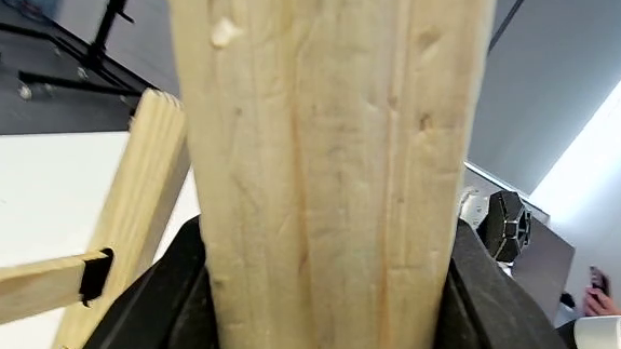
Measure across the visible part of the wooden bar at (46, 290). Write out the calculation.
Physical span ~ 2.6 cm
Opposite edges: (40, 261), (51, 308)
Span in the image = sqrt((51 - 40)**2 + (308 - 261)**2) = 48 px
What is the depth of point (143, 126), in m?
0.191
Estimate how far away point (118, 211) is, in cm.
19.7
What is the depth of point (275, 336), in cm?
6.3
